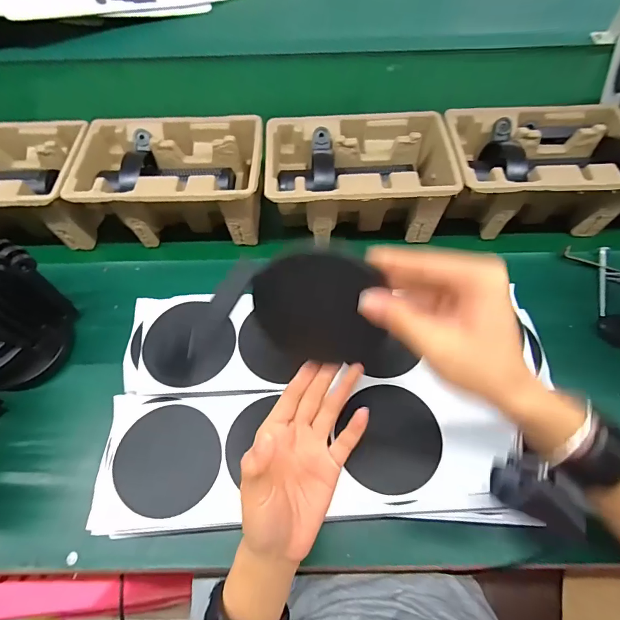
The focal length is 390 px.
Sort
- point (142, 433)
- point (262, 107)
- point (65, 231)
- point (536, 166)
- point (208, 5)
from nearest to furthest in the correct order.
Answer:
point (142, 433), point (536, 166), point (65, 231), point (208, 5), point (262, 107)

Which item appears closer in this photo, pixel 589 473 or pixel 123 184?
pixel 589 473

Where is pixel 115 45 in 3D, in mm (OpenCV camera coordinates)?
(-432, -588, 861)

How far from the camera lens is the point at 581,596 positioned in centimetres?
60.1

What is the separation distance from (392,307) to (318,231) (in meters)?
0.268

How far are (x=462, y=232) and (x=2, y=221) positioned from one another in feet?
2.100

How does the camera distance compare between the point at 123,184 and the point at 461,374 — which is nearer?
the point at 461,374

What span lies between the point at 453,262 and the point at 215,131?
40.8cm

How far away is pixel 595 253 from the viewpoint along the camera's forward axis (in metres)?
0.505

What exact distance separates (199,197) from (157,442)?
0.266 meters

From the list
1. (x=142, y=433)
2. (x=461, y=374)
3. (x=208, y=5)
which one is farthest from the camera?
(x=208, y=5)

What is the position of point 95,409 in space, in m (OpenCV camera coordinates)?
(-0.252, 0.117, 0.456)

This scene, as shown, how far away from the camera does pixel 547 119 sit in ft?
1.639

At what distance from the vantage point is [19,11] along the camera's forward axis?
76.1 centimetres

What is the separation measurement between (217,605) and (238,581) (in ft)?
0.106

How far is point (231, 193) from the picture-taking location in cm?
44.0

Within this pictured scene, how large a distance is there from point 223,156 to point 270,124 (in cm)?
7.3

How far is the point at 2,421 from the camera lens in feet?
1.385

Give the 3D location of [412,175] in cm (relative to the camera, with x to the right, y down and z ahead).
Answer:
(11.8, -15.5, 44.8)

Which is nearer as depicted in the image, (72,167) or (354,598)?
(354,598)

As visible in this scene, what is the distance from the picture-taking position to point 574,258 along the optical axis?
49.8 centimetres

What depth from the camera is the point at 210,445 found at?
355mm

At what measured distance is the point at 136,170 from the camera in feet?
1.551
